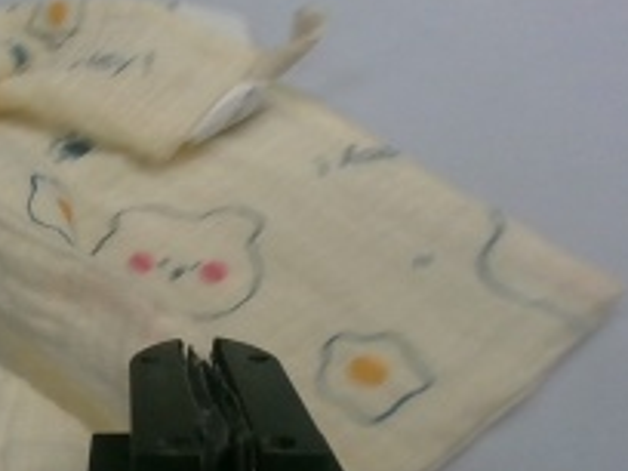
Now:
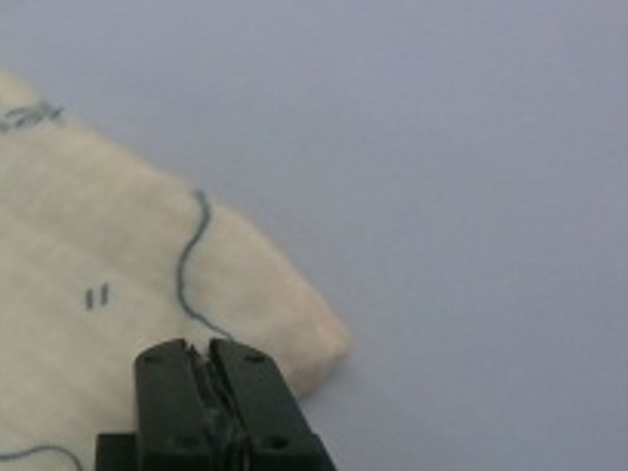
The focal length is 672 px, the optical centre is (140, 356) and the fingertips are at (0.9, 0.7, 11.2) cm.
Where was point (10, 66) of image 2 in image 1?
[360, 124]
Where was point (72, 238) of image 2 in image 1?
[406, 227]
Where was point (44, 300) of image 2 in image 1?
[387, 258]
